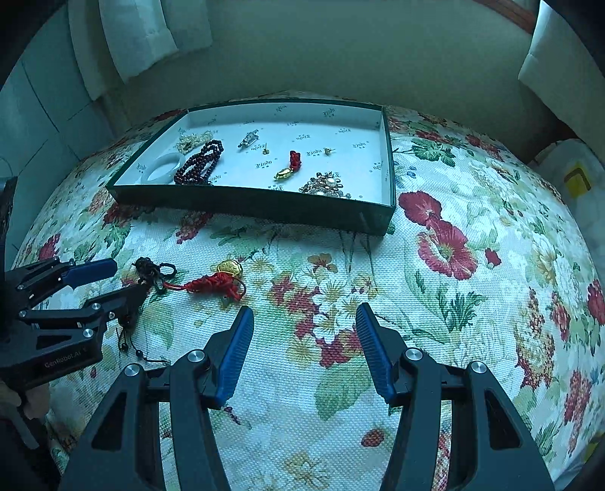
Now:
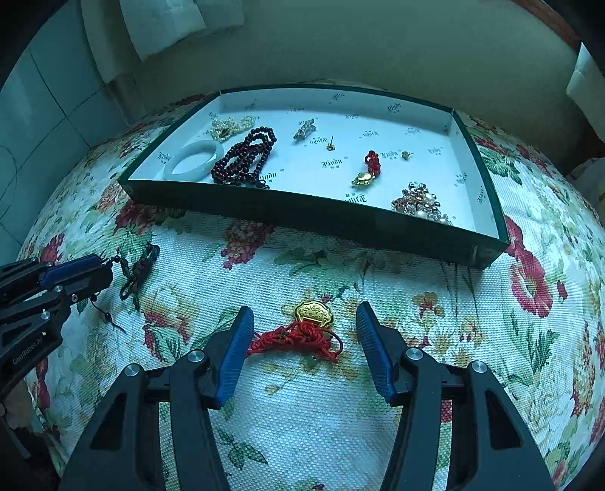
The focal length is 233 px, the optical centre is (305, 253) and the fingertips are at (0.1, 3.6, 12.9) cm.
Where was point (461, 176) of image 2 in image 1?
[379, 163]
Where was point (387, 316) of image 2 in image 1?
[284, 270]
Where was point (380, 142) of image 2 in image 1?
[309, 143]
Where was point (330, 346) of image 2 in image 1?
[237, 290]
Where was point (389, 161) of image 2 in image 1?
[312, 158]
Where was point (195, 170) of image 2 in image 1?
[163, 176]
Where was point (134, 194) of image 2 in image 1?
[118, 197]
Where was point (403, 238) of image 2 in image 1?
[308, 214]
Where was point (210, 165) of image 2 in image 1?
[173, 173]
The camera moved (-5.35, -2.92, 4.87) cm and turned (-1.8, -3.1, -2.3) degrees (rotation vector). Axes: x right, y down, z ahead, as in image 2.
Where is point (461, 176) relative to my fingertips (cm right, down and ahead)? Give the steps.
In image 1: (379, 163)
Lens distortion: too large to triangulate
Depth by eye ~ 18.3 cm
Right of the camera ~ 15.5 cm
Down from the camera ~ -7.6 cm
From the fingertips = (right, down, depth) - fingertips = (15.5, -7.6, 18.3) - (0.1, 3.6, 12.9) = (15.4, -11.2, 5.4) cm
Between the fingers? no
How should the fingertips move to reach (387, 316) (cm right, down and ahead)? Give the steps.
In image 1: (284, 270)
Lens distortion: small
Corrected for the turn = (284, 270) rotated by (1.8, 3.1, 2.3) degrees = (296, 262)
Parallax in x = 296 - 387 = -91 px
Pixels from centre = 296 - 305 = -9 px
Depth = (focal length * move right - pixels from centre * move ahead) / parallax = (233 * (-5.35) - (-9) * 4.87) / (-91) = (-1246.55 - (-43.83)) / (-91) = -1202.72 / (-91) = 13.2 cm
Right of the camera ~ 5.0 cm
Down from the camera ~ 3.9 cm
From the fingertips = (right, down, depth) - fingertips = (5.0, 3.9, 13.2) - (0.1, 3.6, 12.9) = (4.9, 0.3, 0.3) cm
Between the fingers? maybe
